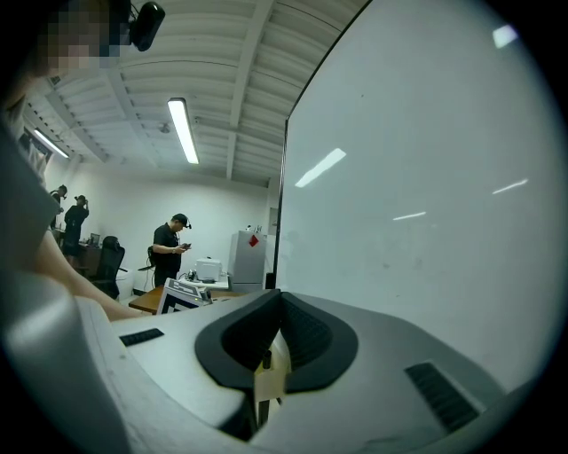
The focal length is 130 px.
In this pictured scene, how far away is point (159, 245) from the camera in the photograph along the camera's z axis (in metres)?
1.135

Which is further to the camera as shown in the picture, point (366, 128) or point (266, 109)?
point (266, 109)

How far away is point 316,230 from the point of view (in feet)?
0.646

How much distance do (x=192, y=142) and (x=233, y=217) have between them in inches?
58.12

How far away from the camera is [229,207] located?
2.491m

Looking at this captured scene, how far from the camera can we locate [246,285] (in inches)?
75.21

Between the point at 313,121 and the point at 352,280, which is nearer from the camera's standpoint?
the point at 352,280

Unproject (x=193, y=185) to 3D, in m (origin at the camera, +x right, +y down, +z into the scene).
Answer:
(-1.740, -0.776, 2.285)

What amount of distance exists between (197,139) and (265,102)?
4.103ft

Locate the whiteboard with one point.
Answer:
[427, 176]

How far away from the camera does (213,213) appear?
2367 mm

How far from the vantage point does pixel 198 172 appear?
7.710ft

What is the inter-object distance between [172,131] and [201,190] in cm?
116.8

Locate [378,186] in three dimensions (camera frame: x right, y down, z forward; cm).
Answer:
(9.0, -3.6, 10.8)

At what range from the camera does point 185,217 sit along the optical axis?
4.938 ft

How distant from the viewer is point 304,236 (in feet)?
0.736

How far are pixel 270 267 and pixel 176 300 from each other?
7.720 ft

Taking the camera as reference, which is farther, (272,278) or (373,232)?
(272,278)
